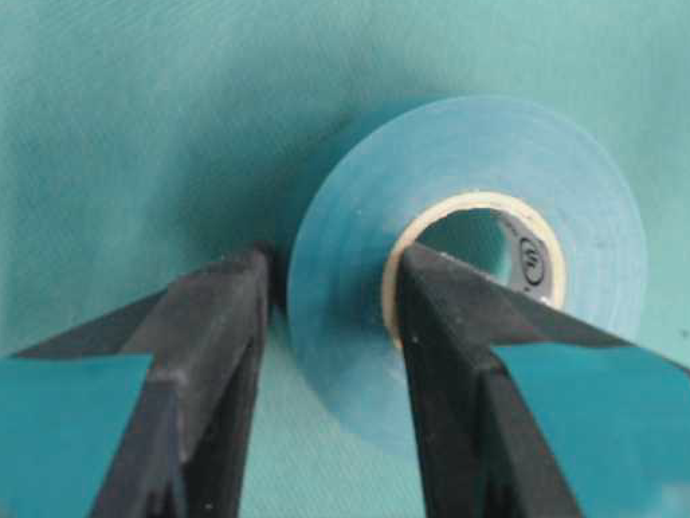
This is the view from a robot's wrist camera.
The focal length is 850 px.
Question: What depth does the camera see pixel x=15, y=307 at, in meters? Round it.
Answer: Looks like 0.16 m.

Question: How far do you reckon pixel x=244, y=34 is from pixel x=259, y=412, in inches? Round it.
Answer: Close to 3 in.

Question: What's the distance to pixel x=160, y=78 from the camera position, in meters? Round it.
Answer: Roughly 0.16 m from the viewpoint.

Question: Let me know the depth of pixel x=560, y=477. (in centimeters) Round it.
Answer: Its depth is about 8 cm.

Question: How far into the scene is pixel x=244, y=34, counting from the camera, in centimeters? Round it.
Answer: Its depth is about 17 cm.

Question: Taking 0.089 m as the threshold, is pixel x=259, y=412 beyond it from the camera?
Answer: Yes

